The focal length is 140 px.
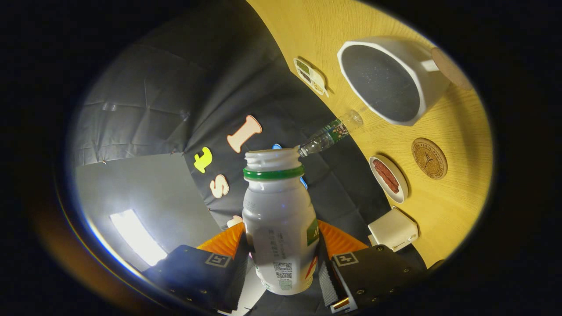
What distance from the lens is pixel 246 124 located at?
0.928 m

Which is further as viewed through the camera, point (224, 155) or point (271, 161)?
point (224, 155)

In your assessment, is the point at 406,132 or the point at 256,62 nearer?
the point at 406,132

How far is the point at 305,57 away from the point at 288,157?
1.286 feet

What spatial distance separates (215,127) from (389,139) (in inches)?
43.95

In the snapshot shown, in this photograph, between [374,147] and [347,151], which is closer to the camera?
[374,147]

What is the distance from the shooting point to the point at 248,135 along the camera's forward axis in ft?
3.061

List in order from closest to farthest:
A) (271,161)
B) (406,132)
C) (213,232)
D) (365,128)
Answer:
(271,161), (406,132), (365,128), (213,232)

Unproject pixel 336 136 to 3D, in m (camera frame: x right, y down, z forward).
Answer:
(0.130, -0.080, 0.347)

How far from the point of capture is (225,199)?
1062 millimetres

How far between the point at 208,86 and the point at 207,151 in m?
0.612

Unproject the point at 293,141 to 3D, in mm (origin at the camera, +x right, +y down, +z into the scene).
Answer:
(47, -145, 832)

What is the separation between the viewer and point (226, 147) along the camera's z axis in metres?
1.012

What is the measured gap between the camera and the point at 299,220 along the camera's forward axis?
3.37 inches

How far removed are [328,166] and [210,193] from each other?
1010 millimetres

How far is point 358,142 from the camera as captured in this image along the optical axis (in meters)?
0.507

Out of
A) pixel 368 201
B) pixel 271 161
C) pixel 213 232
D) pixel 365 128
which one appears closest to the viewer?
pixel 271 161

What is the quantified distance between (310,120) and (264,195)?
0.780m

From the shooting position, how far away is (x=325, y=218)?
0.767 metres

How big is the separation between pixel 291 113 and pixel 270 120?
0.147 m

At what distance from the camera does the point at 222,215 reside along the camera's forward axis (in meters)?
1.098

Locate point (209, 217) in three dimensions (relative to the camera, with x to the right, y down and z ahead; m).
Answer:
(-0.751, 0.604, 1.187)

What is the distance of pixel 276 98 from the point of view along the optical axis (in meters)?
0.847
